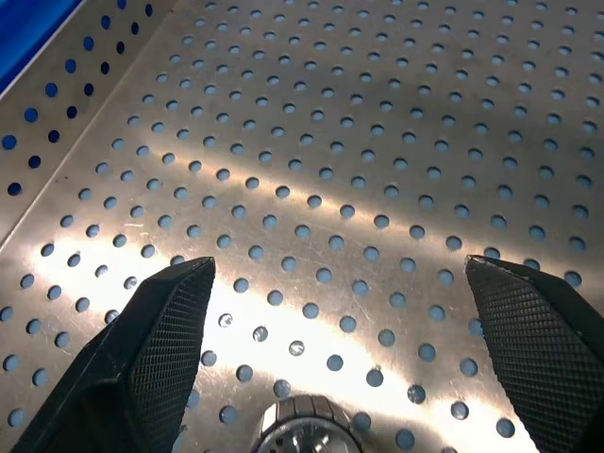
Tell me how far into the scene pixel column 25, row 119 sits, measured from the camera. The range from the camera to pixel column 25, row 119 is 0.173 meters.
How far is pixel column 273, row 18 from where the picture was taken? The distance from the camera to pixel column 273, row 18 is 0.229 meters.
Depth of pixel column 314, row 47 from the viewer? Seen from the camera, pixel column 314, row 47 lies at a depth of 0.217 meters.
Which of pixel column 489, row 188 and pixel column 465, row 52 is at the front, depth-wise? Of pixel column 465, row 52 and pixel column 489, row 188, the one nearer the lens is pixel column 489, row 188.
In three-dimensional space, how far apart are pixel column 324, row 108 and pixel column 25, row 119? As the crow flies, pixel column 324, row 108 to pixel column 25, row 119 is 0.144 meters.
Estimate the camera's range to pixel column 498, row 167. The camera sees pixel column 498, row 167 at a depth of 0.177 meters.
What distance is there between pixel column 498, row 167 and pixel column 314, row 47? The segment joining pixel column 498, row 167 and pixel column 314, row 47 has a length of 0.122 meters.
